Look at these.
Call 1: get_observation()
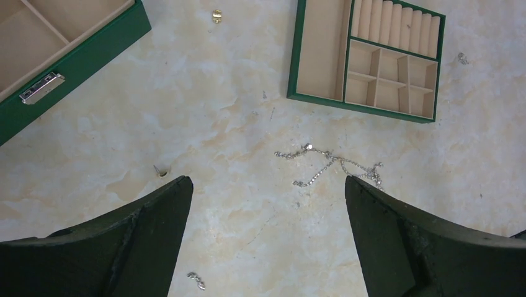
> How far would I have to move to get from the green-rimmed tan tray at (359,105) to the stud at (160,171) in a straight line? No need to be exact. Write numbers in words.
Twenty-six centimetres.
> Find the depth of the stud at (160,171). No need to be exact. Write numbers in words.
Thirty centimetres.
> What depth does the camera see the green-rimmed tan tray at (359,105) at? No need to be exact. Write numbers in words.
Thirty-four centimetres.
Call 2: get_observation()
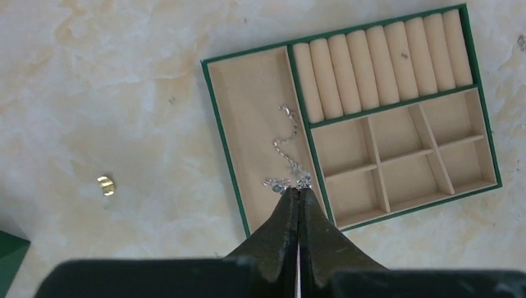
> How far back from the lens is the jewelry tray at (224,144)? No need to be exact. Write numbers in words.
Twenty-seven centimetres.
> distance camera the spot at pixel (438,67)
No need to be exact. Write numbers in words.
Twenty-eight centimetres.
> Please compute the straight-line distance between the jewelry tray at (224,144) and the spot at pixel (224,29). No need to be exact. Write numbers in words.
Ten centimetres.
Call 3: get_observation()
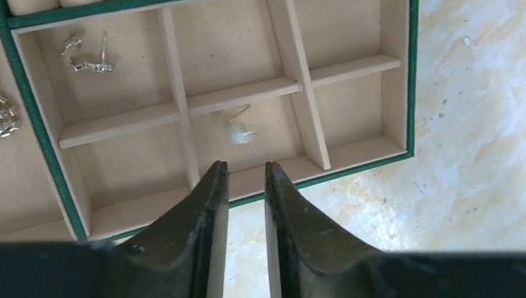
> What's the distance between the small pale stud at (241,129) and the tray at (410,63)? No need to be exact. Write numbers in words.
Eight centimetres.
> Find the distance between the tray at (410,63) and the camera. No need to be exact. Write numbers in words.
Seventeen centimetres.
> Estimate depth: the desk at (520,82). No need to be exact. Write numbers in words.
Twenty-three centimetres.
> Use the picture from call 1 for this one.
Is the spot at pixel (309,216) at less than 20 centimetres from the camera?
No.
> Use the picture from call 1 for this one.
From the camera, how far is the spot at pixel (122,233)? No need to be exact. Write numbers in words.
Eight centimetres.
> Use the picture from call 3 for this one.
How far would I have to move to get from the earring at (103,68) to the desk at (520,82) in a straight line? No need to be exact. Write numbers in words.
Twenty-two centimetres.
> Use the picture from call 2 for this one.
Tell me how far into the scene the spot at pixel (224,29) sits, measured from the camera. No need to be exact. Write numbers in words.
Twenty-nine centimetres.
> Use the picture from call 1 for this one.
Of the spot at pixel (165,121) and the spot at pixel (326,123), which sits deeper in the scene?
The spot at pixel (326,123).
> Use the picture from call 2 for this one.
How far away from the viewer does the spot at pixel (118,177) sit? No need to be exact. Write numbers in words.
Thirty centimetres.
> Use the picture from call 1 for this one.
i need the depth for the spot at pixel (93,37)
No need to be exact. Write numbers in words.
Twenty-three centimetres.
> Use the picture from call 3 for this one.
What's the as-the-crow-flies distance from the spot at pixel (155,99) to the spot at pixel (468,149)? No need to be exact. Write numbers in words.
Eighteen centimetres.
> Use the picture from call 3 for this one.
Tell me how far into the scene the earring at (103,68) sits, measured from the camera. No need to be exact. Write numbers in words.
Fifteen centimetres.
